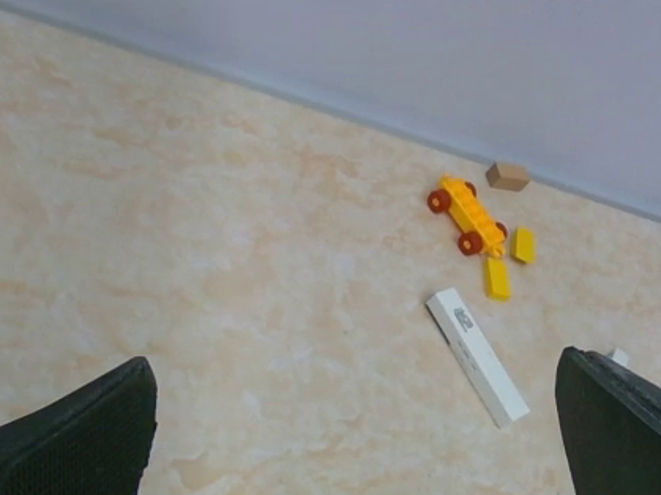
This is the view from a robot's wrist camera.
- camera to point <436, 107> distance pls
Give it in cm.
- That's 87.0 cm.
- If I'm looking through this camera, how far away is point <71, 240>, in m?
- It's about 0.608 m away.
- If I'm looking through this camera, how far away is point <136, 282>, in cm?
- Roughly 60.9 cm.
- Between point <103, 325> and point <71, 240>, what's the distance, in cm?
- Approximately 8.7 cm.
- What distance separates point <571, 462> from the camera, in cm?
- 13.7 cm from the camera.
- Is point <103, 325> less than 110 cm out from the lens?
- Yes.
